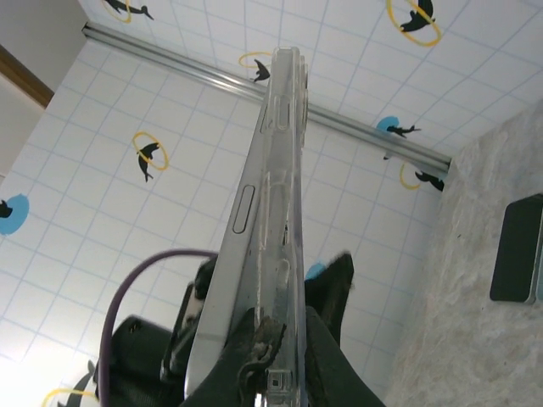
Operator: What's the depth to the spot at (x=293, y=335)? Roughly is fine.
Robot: Its depth is about 0.08 metres.
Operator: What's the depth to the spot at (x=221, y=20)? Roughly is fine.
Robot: Its depth is about 0.65 metres.
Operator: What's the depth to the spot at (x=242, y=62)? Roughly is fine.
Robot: Its depth is about 0.75 metres.
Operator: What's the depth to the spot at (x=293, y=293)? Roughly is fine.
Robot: Its depth is about 0.08 metres.
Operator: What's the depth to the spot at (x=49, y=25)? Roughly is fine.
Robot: Its depth is about 1.79 metres.
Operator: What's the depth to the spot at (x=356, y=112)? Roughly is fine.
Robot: Its depth is about 0.77 metres.
